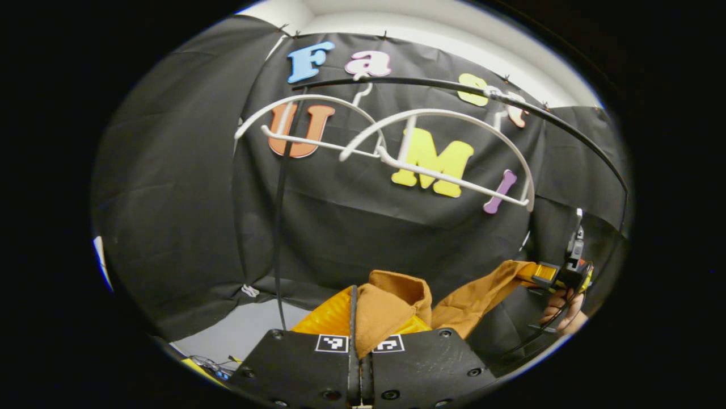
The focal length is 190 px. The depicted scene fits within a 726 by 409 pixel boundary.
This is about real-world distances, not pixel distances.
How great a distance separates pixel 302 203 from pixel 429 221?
58.2cm

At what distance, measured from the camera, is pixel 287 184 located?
76.7cm

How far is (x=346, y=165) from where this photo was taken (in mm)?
745

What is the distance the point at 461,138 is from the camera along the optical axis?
27.39 inches

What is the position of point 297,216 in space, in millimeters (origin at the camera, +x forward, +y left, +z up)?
(813, 323, -41)

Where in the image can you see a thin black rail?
(560, 124)

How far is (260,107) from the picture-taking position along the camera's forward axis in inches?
25.91

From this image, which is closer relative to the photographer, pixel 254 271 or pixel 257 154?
pixel 257 154

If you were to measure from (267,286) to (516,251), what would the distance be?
159.1 centimetres

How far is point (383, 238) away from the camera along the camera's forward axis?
0.82m

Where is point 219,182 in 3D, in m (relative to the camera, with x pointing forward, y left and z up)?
(0.647, 0.692, 0.137)

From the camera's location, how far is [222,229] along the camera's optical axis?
0.70 meters

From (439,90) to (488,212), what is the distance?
71.5cm

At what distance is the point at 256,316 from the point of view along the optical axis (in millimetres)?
821

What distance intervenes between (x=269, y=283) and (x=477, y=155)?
144.3 cm

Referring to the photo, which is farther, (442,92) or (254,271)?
(254,271)

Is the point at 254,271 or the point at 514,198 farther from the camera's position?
the point at 254,271

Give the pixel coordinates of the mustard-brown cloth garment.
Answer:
[391, 309]

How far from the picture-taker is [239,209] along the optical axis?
2.550ft
